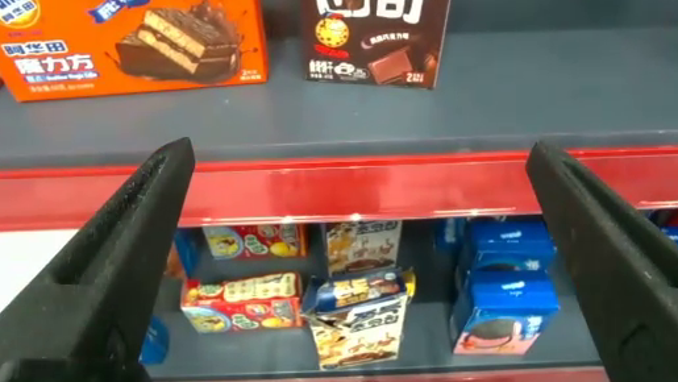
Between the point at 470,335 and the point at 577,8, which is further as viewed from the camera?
the point at 470,335

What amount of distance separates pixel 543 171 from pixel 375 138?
0.502 ft

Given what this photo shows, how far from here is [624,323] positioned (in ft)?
0.274

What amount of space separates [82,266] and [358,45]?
232 millimetres

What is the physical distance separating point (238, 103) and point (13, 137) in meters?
0.143

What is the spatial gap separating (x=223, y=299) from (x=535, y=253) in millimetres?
388

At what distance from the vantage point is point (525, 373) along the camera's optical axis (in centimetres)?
59.6

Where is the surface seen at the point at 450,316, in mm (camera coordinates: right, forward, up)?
(151, 604, -171)

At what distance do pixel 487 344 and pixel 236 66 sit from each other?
1.549 ft

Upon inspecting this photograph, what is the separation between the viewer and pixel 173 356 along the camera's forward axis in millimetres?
573

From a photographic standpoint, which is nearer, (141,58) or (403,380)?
(141,58)

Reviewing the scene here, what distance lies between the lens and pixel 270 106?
0.285 metres

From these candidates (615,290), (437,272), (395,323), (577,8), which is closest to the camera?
(615,290)

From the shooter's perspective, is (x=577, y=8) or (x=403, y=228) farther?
(x=403, y=228)

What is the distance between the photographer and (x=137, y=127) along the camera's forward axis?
0.271m

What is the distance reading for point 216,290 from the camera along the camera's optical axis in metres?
0.542

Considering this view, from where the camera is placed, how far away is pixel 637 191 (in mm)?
278

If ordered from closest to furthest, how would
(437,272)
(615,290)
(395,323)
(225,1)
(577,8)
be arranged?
1. (615,290)
2. (225,1)
3. (577,8)
4. (395,323)
5. (437,272)

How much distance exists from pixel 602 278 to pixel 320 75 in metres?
0.240

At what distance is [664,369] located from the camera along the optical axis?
0.240ft

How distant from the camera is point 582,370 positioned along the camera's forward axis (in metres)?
0.605

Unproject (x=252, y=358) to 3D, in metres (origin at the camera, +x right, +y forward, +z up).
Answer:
(-0.115, 0.573, -0.220)

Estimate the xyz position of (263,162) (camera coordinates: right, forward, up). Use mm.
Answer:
(-45, 256, 17)
